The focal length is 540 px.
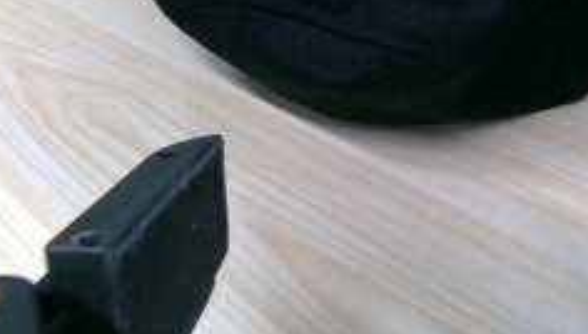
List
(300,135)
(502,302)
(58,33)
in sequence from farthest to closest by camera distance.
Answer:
(58,33) > (300,135) > (502,302)

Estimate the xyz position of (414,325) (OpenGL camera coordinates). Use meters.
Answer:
(0.031, -0.040, -0.138)

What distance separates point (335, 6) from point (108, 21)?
0.15 m

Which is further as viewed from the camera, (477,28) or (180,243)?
(477,28)

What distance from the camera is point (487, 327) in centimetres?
13.3

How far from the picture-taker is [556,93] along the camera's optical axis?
0.17 m

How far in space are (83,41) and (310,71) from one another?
0.459 feet

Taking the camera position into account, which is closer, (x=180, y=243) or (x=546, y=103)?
(x=180, y=243)

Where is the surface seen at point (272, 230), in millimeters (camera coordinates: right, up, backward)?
(-6, -19, -168)

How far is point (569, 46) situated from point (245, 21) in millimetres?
104

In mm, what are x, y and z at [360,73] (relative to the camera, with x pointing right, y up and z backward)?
(20, 28, -161)

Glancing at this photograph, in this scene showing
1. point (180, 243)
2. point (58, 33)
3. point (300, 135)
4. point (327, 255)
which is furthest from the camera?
point (58, 33)

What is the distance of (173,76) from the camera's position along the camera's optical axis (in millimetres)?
231

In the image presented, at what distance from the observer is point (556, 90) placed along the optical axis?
171 millimetres

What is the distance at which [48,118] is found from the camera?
0.23 meters

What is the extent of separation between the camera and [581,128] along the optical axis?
16.6 centimetres

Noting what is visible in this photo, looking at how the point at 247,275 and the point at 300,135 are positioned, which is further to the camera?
the point at 300,135

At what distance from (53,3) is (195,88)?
0.399ft

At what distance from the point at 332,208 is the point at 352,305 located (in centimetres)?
3.3

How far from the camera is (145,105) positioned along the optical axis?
221 millimetres

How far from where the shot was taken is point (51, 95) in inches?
9.35

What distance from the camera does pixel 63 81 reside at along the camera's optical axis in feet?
0.80
